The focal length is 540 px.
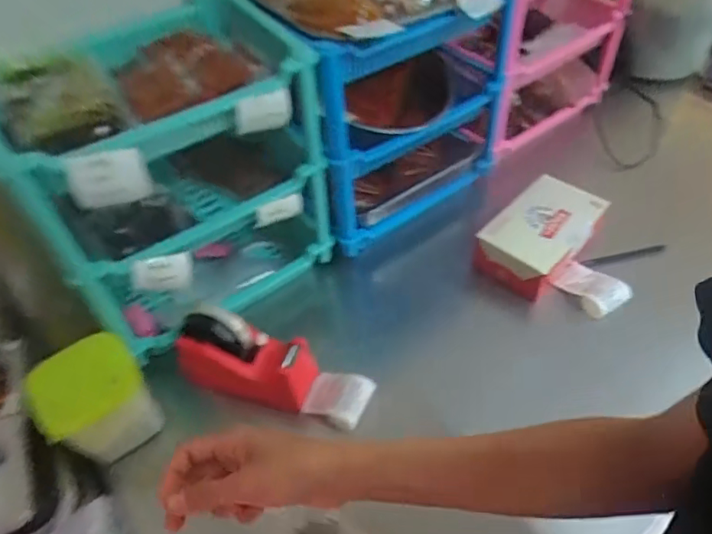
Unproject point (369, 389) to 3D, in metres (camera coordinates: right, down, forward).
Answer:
(0.016, 0.141, 0.625)

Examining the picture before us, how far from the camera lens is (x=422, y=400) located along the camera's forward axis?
0.81 meters

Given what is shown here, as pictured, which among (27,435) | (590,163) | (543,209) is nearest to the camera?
(27,435)

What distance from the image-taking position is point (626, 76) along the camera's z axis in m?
0.90

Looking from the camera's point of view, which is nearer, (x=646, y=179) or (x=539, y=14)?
(x=539, y=14)

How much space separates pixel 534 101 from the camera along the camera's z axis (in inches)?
35.62

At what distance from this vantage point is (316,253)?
759 millimetres

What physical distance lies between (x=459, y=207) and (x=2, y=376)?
620mm

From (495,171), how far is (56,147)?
2.013 ft

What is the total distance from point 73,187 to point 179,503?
27.4 cm

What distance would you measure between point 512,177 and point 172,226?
0.55 metres

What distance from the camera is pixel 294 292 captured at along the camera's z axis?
2.457ft

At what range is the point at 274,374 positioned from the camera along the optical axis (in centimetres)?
61.6

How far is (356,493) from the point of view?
36.5 centimetres

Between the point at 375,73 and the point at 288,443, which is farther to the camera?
the point at 375,73

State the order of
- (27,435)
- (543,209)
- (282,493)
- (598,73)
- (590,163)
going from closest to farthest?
(282,493), (27,435), (543,209), (598,73), (590,163)

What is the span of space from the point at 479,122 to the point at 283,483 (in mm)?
628

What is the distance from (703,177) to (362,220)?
2.225 feet

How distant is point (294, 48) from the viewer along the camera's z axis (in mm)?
555

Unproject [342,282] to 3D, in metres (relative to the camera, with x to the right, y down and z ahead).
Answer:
(-0.019, 0.023, 0.786)

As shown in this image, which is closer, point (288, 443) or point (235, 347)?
point (288, 443)

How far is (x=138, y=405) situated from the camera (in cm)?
59.5

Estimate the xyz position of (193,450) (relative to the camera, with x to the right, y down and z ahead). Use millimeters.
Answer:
(-112, 128, 382)
